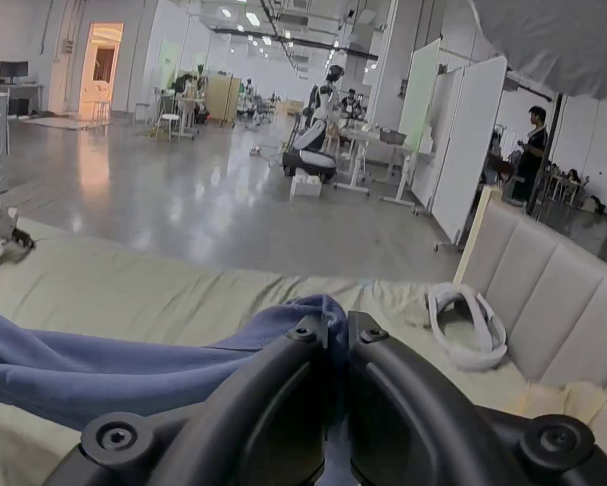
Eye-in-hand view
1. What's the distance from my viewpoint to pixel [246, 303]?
2.6 ft
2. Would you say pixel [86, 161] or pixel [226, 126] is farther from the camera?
Pixel [226, 126]
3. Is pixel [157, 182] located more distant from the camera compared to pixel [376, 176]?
No
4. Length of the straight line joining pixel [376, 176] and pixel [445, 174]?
5.8 ft
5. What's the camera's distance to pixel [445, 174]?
9.6 ft
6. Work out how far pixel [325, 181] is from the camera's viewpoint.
12.2 ft
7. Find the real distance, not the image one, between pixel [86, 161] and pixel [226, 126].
12.3 ft
